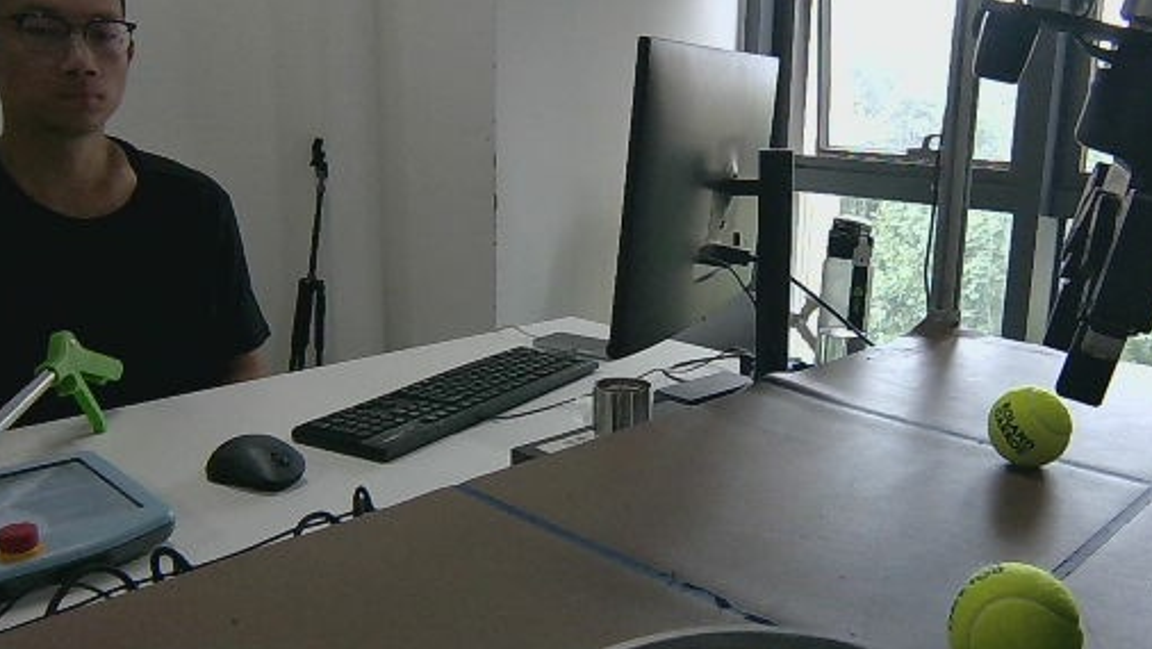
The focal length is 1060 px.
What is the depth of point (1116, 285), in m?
0.46
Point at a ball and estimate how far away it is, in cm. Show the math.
Position in the image: (1014, 618)
Opposite edges: (948, 630), (1080, 630)
Size in the image = 1080 - 948 = 132 px
True size ~ 6.4 cm
Depth = focal length * true size / size in the image = 1060 * 6.4 / 132 = 51.4 cm
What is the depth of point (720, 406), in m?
1.04
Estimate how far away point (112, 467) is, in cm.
100.1
